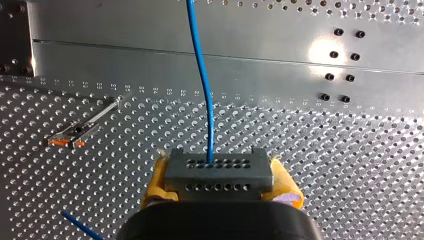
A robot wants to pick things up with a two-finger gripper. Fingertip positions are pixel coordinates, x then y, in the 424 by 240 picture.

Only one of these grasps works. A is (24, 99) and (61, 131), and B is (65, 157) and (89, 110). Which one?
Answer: B

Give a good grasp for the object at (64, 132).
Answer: [[44, 141], [105, 124]]

